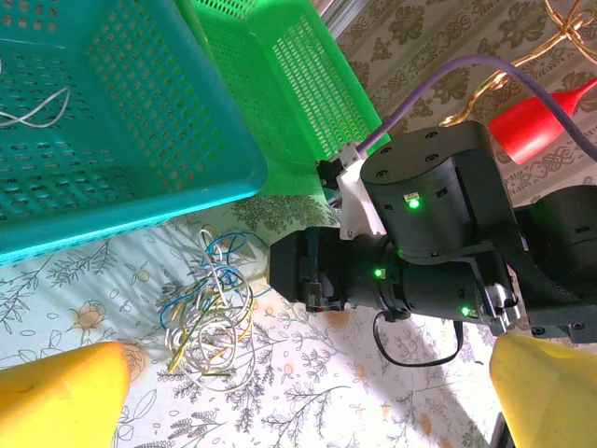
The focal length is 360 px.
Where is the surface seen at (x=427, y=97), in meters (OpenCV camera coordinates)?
(0.238, -0.240, 0.682)

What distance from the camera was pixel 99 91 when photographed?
0.328 m

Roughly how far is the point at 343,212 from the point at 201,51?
0.562 ft

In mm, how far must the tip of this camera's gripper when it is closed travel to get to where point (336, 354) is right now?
292

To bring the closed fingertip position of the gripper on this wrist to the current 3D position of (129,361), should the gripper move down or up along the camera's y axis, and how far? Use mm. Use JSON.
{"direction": "down", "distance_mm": 59}

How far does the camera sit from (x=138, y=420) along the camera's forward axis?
23.1 cm

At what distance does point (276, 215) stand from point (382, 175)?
0.232m

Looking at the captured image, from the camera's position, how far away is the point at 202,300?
30.3cm

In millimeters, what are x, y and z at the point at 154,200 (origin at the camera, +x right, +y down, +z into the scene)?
(-79, -13, 194)

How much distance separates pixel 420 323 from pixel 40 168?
456 millimetres

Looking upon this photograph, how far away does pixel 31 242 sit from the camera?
146 mm

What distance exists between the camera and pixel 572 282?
18.3 cm

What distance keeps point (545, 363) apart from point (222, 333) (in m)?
0.261

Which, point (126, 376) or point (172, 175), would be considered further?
point (172, 175)

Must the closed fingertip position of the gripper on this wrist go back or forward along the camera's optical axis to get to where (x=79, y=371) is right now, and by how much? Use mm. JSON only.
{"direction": "back", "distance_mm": 17}

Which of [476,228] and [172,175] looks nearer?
[476,228]

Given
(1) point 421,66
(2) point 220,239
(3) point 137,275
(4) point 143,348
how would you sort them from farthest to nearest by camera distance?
(1) point 421,66 > (2) point 220,239 > (3) point 137,275 > (4) point 143,348

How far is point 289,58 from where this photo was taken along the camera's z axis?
0.561 meters

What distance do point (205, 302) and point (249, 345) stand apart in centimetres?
5.2

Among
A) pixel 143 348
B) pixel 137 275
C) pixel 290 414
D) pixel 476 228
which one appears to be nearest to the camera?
pixel 476 228

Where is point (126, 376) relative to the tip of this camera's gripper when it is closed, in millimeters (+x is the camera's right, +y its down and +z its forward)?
(-48, 6, 2)

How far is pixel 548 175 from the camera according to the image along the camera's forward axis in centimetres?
59.4

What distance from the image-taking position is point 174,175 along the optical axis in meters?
0.306

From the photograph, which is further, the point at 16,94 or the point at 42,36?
the point at 42,36

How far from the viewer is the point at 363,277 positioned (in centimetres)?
26.1

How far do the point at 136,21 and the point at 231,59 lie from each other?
216 mm

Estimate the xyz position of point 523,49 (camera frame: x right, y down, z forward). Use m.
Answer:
(0.357, -0.281, 0.579)
